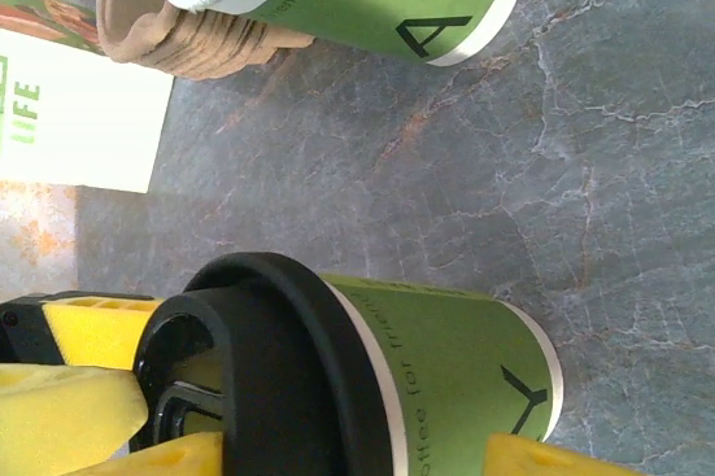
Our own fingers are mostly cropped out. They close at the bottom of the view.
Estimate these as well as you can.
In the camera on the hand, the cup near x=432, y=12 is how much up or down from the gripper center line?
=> 7.5 centimeters up
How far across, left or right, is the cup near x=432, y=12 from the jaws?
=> 2.5 centimeters right
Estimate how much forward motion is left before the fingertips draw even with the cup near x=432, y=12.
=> 11.9 centimeters
